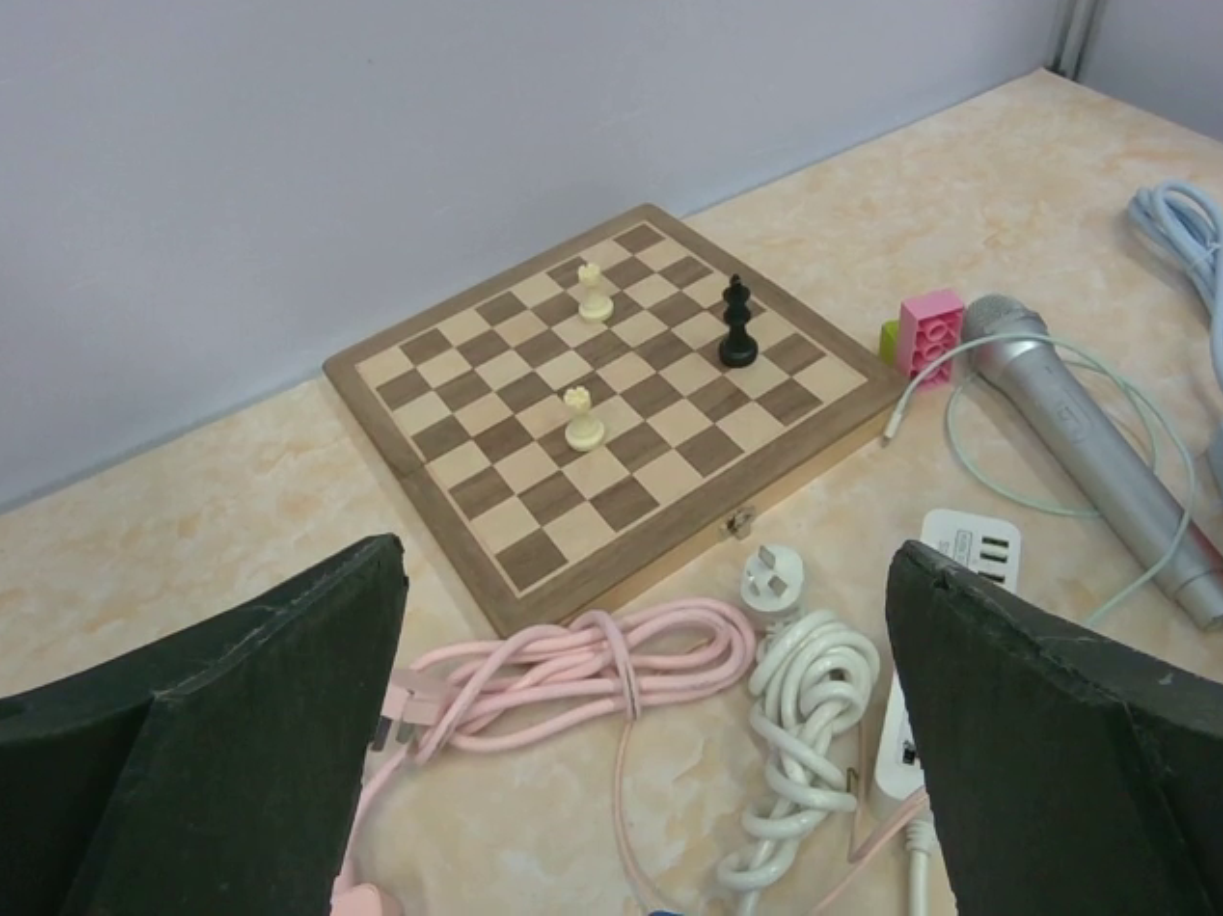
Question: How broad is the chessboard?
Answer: I'd say 28.9 cm.

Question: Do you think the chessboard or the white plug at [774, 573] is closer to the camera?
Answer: The white plug, I think.

